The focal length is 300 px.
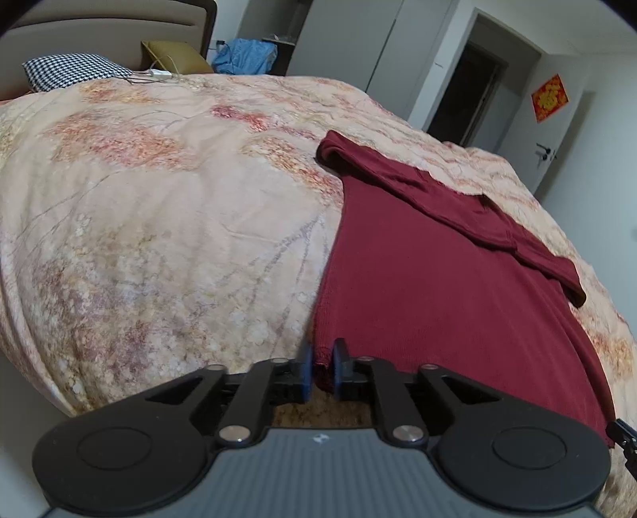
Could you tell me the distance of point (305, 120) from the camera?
617mm

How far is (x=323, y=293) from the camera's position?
19.9cm

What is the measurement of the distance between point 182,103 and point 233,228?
0.465 m

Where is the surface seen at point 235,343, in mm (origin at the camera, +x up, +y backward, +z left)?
(-41, -171, 53)

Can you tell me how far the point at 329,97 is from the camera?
127.0 cm

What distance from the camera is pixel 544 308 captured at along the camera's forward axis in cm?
29.6

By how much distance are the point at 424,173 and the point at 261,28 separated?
9.851 ft

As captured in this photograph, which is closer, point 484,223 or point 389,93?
point 484,223

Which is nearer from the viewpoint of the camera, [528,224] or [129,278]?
[129,278]

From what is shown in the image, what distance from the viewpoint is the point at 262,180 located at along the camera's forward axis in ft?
0.970

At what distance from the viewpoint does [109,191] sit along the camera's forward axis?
0.680ft

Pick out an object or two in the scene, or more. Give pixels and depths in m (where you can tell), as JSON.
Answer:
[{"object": "dark red shirt", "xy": [438, 287]}, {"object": "floral quilt", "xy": [159, 199], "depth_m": 0.219}, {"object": "houndstooth pillow", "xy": [71, 71]}, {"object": "padded headboard", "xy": [107, 31]}, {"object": "olive cushion", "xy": [174, 57], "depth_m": 1.091}]

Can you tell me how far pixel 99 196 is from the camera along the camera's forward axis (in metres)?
0.201

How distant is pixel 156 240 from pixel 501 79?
4636 millimetres

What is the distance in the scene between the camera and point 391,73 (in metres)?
2.297

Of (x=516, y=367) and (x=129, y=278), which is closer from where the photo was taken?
(x=129, y=278)

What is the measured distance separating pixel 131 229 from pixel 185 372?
120mm

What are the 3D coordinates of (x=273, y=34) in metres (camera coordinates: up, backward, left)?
(2.655, -2.415, 0.545)
